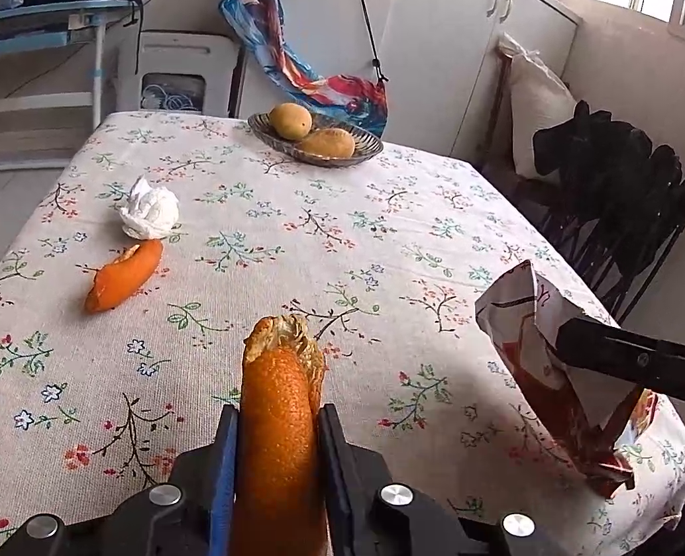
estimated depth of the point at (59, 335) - 6.1 in
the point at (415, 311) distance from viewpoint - 9.9 in
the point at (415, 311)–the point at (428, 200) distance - 7.6 in
